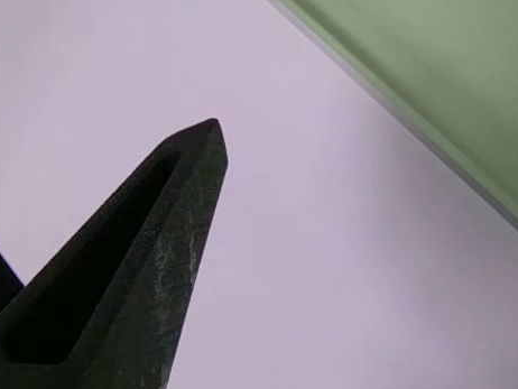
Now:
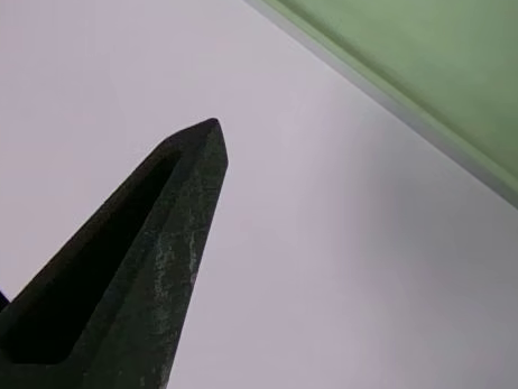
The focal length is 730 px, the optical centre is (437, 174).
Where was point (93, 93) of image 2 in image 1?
[136, 114]
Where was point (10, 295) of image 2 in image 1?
hidden
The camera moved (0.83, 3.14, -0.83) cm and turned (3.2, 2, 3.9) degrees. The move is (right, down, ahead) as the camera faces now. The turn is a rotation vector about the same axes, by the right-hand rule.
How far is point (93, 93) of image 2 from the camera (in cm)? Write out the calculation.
Match in image 1: (136, 114)
Lens distortion: small
With the camera's turn undone = (136, 114) rotated by (-3.2, -2, -3.9) degrees = (104, 176)
Disparity in y = 176 − 93 = 83 px
Pixels from centre = 176 − 174 = 2 px
Depth = (focal length × move down − pixels from centre × move ahead) ÷ disparity = (730 × 3.14 − 2 × (-0.83)) ÷ 83 = (2292.2 − (-1.66)) ÷ 83 = 2293.86 ÷ 83 = 27.6 cm
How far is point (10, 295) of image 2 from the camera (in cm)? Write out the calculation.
Match in image 1: hidden, so can't triangulate
Estimated depth ≈ 26.4 cm
